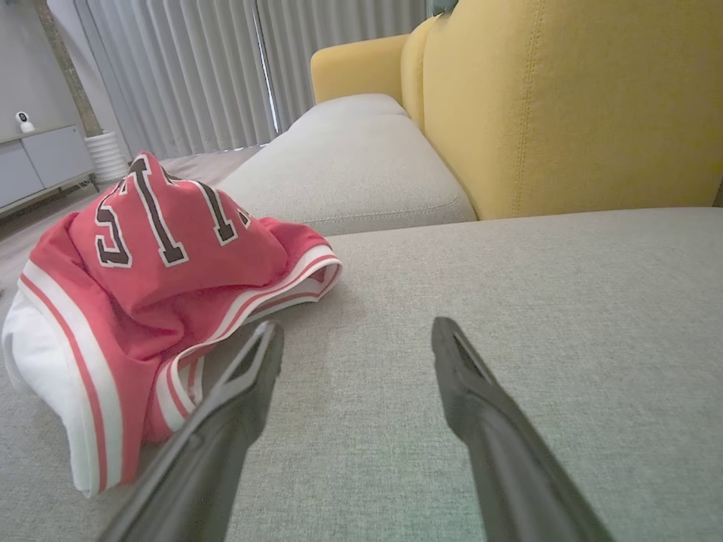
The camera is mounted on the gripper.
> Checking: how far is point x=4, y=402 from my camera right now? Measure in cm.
Somewhere near 23.6cm.
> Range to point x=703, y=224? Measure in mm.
357mm, roughly.
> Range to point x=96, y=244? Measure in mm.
It's 206mm away.
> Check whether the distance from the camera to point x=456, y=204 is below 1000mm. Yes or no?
yes
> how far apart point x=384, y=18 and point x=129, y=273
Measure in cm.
I get 374.0cm.
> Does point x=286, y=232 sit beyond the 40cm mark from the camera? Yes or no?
no
